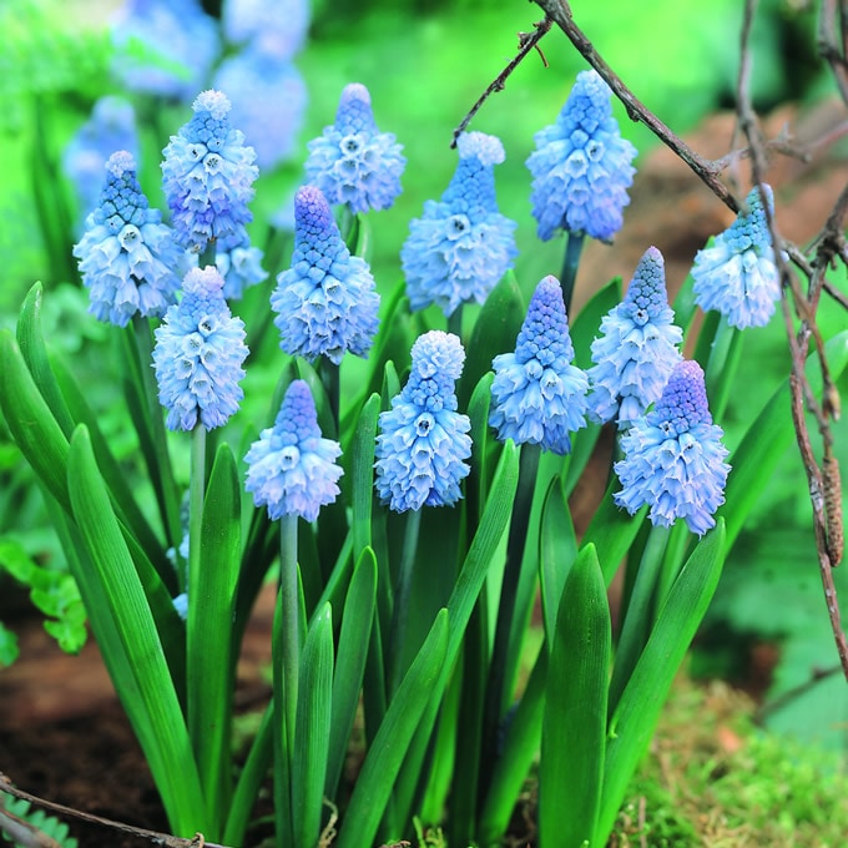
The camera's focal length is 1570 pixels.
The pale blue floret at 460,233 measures 0.023 m across.
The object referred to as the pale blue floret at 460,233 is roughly 0.038 m long.
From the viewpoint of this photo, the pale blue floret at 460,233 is 0.334 m away.
